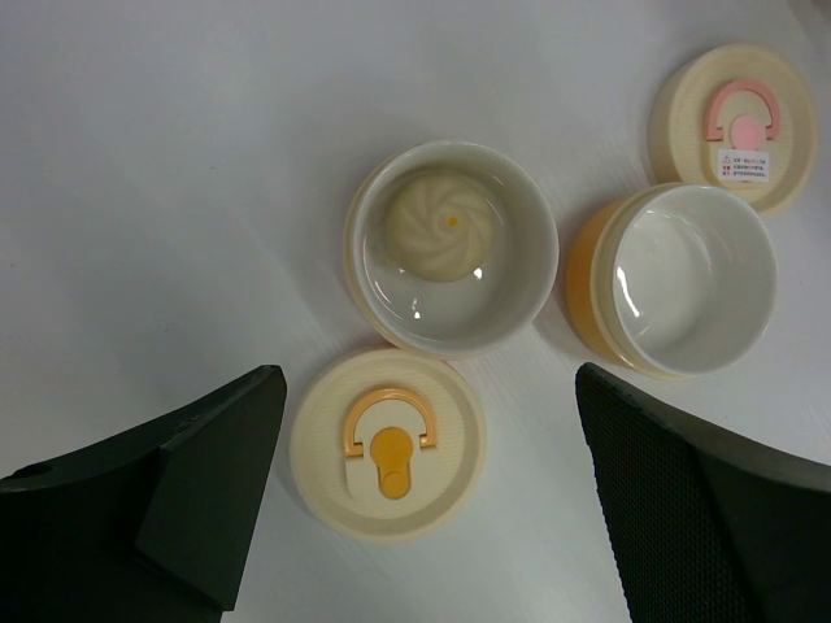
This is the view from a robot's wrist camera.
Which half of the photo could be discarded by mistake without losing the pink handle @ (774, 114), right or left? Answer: Left
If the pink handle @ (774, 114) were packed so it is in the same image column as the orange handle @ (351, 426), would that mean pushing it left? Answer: Yes
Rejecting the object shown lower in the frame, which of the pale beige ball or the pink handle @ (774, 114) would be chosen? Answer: The pink handle
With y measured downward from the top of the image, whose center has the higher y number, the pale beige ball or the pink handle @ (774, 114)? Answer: The pale beige ball
